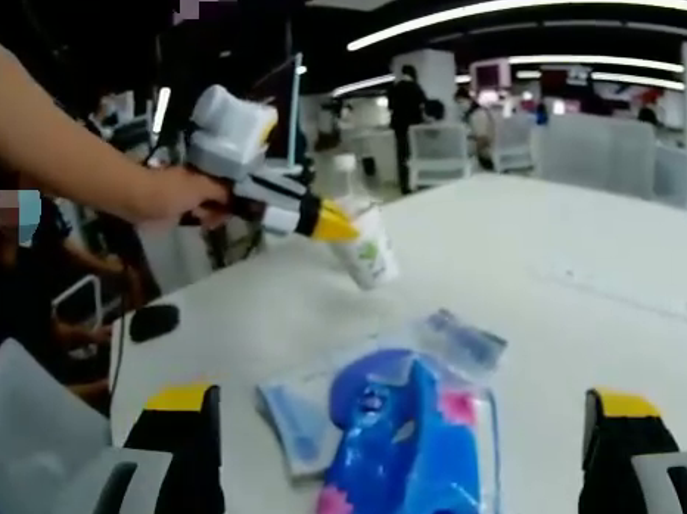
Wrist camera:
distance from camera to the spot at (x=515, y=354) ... 264 mm
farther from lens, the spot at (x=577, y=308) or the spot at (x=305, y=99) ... the spot at (x=305, y=99)
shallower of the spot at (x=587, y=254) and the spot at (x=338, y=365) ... the spot at (x=338, y=365)
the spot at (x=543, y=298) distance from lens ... 329 mm
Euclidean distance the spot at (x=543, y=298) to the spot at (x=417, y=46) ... 5699 mm
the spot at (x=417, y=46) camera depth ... 4497 mm
